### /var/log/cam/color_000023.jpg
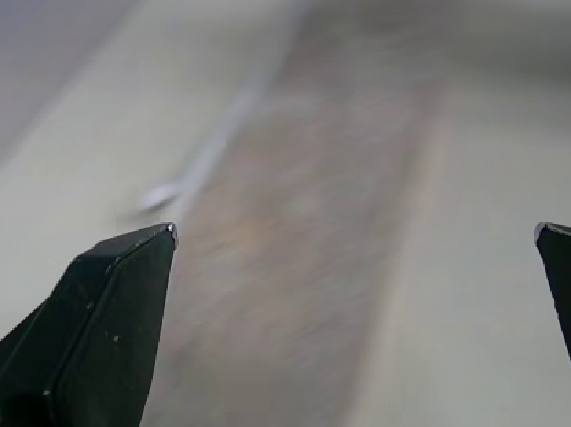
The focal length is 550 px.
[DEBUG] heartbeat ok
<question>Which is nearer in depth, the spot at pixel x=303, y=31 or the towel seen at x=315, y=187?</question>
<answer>towel seen at x=315, y=187</answer>
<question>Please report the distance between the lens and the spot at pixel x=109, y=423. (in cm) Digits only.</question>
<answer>7.0</answer>
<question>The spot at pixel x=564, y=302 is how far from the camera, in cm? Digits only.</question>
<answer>8.9</answer>
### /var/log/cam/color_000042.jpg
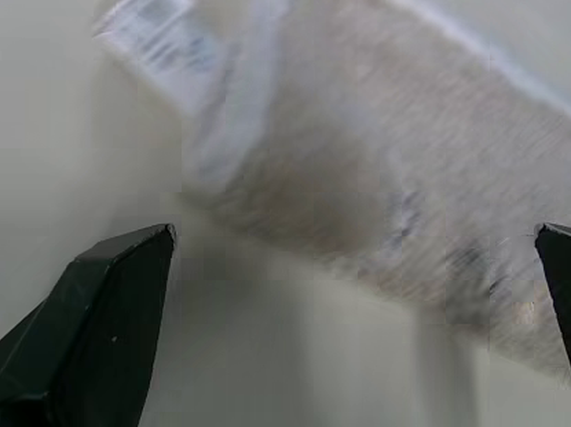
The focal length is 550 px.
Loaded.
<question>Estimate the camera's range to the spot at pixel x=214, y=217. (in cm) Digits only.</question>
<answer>12.0</answer>
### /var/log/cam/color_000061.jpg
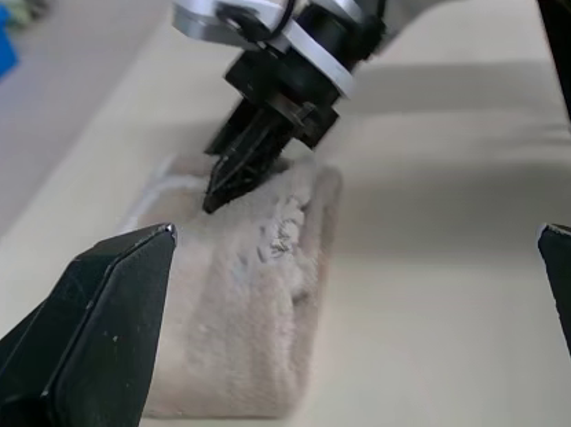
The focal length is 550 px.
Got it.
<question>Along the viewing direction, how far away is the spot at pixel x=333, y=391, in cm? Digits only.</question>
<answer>25.2</answer>
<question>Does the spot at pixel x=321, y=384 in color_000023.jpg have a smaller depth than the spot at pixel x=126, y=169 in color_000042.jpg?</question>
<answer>no</answer>
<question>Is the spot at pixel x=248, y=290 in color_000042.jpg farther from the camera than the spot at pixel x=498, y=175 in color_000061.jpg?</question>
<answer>no</answer>
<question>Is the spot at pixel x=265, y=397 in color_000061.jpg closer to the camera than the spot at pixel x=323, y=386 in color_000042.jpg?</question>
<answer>no</answer>
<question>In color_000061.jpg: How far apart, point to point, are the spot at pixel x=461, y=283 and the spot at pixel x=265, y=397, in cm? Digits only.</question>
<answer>11.7</answer>
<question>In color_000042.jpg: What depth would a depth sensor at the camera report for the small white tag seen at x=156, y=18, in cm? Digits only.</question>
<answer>13.5</answer>
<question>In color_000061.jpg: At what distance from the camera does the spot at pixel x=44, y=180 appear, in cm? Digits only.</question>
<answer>41.6</answer>
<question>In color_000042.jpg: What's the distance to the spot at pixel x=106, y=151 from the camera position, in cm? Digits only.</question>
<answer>11.6</answer>
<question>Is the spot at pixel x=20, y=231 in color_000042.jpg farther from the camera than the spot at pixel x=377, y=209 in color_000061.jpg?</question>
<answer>no</answer>
